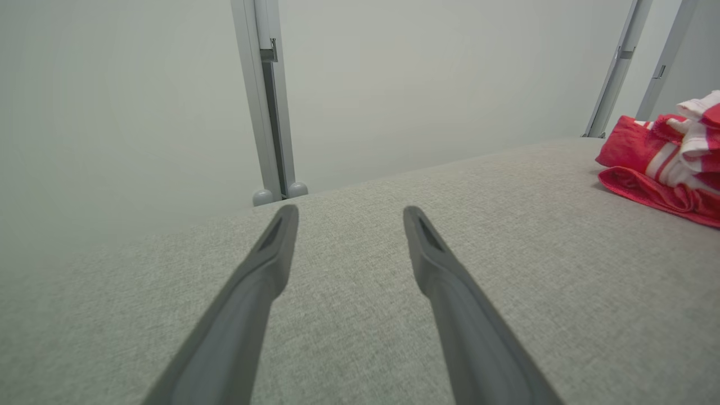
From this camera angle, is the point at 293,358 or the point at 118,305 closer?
the point at 293,358

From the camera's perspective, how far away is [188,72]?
40.0cm

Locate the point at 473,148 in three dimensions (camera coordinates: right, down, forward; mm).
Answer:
(303, -122, 725)

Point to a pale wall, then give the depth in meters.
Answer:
(421, 84), 0.577 meters

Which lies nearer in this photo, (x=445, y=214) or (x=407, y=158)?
(x=445, y=214)

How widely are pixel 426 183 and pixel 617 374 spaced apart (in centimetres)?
20.5

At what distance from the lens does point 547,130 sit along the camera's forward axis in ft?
2.65

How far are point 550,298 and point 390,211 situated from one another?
0.416ft

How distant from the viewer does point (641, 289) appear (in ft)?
0.51

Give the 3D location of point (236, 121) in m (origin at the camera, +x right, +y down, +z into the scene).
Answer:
(-0.205, -0.123, 0.461)

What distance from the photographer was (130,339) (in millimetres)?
136

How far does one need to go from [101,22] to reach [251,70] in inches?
7.57

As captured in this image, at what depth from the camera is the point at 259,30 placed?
42.5 cm

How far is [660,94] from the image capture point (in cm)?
74.0

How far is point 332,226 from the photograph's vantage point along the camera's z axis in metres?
0.22

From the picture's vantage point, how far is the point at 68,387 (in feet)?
0.38

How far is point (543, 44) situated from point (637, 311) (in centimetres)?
73.9
